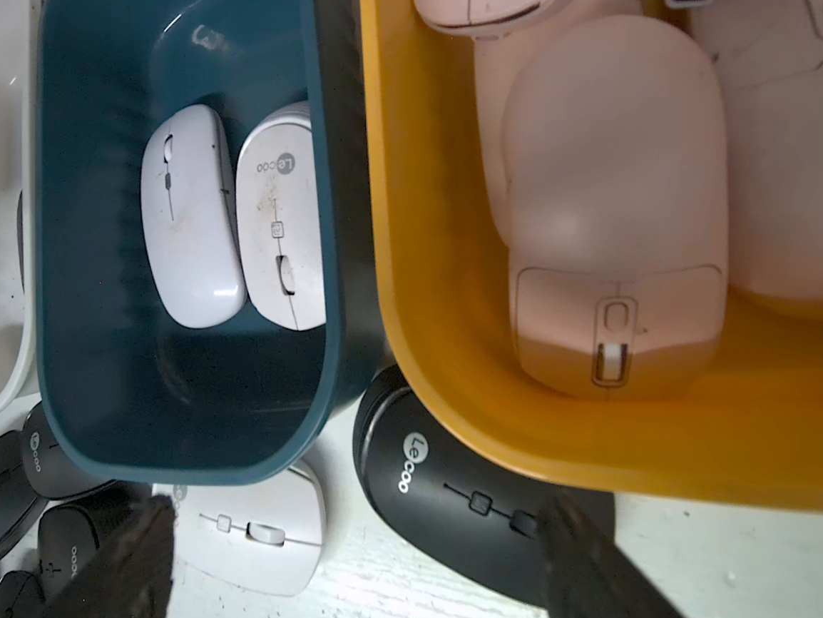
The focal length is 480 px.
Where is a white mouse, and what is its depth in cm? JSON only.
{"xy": [184, 181], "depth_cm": 24.4}
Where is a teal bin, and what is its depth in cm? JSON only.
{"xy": [198, 6], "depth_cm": 27.9}
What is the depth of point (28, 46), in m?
0.253
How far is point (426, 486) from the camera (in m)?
0.170
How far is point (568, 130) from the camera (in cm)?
13.4
